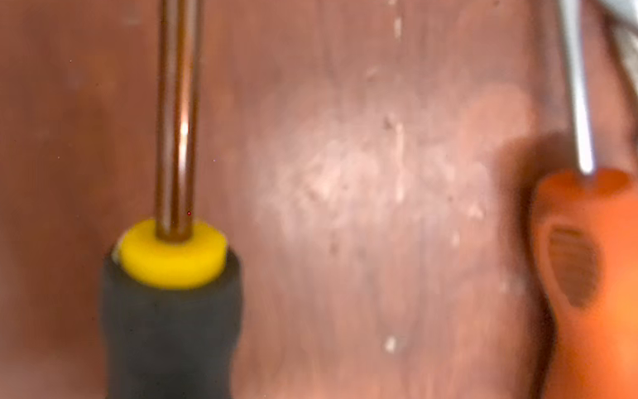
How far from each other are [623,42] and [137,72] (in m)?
0.089

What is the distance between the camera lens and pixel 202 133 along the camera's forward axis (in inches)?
4.03

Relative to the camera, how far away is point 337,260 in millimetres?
120

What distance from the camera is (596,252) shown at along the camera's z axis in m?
0.117

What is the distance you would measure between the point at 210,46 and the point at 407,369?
8.0 centimetres

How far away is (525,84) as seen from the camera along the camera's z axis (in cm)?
11.7

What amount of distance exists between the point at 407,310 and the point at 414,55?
2.00 inches

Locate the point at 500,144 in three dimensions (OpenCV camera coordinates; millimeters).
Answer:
(33, -11, 120)

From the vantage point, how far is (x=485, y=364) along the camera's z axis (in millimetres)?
140

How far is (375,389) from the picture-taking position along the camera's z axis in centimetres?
13.5

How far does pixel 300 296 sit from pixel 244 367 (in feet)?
0.064

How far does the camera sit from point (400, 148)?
0.115m

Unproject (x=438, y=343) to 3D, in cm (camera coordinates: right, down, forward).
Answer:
(2.3, 2.8, 13.5)

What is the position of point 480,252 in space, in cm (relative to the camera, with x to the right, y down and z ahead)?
(3.1, 0.9, 12.9)

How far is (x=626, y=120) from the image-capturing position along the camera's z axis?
12.6cm

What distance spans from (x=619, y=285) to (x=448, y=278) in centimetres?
2.8

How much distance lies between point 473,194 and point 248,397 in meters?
0.062

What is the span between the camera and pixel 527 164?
12.4 cm
